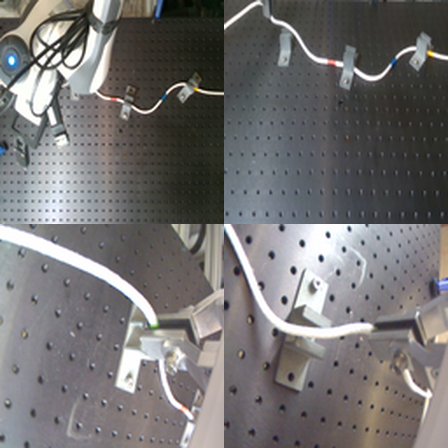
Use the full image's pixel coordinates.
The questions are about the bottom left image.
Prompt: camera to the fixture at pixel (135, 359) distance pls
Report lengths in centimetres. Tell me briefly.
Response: The camera is separated from the fixture at pixel (135, 359) by 22.7cm.

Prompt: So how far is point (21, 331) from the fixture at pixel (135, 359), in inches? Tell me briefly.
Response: Measured in 3D, the distance from point (21, 331) to the fixture at pixel (135, 359) is 5.3in.

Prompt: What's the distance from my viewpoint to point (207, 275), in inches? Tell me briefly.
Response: The distance between the lens and point (207, 275) is 17.6in.

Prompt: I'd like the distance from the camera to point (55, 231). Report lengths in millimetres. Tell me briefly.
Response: The estimated depth of point (55, 231) from the camera is 168mm.

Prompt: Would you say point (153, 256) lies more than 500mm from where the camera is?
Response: no

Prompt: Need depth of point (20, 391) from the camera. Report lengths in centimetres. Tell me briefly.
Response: In camera coordinates, point (20, 391) has a depth of 15.0cm.

